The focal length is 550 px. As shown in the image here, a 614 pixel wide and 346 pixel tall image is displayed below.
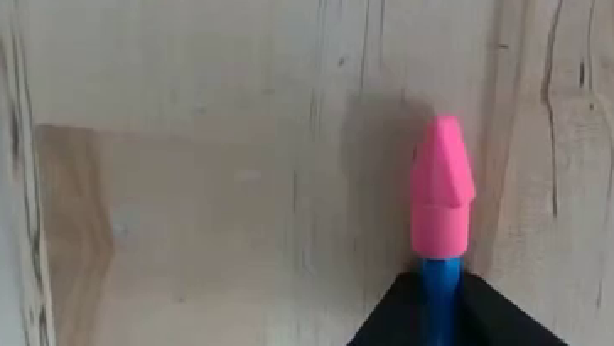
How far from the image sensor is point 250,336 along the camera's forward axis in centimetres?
10.9

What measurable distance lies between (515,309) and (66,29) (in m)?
0.086

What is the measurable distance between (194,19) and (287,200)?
3.4 centimetres

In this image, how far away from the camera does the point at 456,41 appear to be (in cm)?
8.9

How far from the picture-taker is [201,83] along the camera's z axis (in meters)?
0.097

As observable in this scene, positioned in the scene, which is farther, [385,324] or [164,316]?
[164,316]

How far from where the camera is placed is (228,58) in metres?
0.095

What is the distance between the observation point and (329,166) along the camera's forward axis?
9.8 cm

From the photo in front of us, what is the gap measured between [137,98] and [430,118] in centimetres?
5.0

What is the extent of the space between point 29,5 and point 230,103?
0.035m

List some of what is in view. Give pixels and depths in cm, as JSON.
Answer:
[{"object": "pencil", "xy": [437, 262], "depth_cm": 9.4}]

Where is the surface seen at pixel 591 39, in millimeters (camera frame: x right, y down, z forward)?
(47, -22, 86)

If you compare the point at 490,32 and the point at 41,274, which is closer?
the point at 490,32

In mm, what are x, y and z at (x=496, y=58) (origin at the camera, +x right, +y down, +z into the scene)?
(32, -19, 89)

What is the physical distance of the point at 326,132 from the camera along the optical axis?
0.096 metres

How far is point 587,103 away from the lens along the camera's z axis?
0.089m

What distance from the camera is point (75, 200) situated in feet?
0.346
